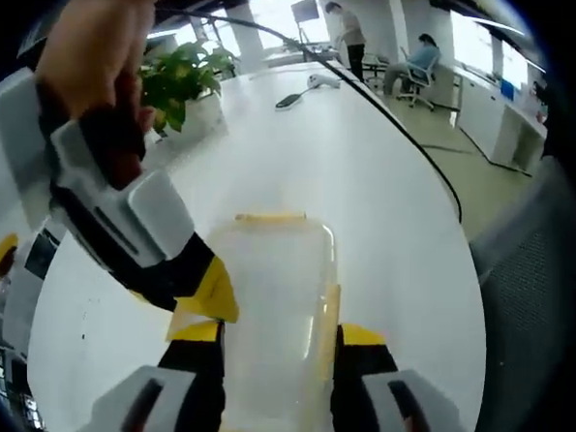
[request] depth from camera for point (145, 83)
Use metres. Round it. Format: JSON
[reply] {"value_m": 0.32}
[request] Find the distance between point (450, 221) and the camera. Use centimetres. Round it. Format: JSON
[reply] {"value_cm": 21}
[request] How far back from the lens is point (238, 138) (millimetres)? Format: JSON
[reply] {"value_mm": 453}
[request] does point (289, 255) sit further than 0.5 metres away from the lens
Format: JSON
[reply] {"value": false}
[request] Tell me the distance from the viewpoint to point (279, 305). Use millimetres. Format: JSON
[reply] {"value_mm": 191}
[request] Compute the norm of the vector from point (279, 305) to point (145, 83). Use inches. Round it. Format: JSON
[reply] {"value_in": 21}
